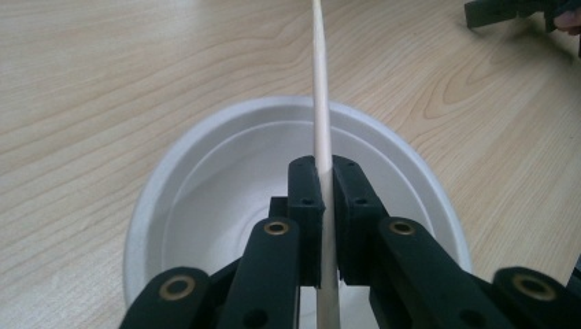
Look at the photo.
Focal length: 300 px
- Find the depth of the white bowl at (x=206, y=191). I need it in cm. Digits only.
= 13.1
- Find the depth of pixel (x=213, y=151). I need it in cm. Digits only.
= 12.6
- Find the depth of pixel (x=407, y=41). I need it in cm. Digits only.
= 25.9
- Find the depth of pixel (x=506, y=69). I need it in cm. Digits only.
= 27.7
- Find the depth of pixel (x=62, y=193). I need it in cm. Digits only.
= 14.1
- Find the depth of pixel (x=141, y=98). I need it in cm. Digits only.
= 17.3
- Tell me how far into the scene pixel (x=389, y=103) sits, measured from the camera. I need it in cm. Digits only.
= 22.0
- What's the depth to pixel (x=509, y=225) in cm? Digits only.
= 19.7
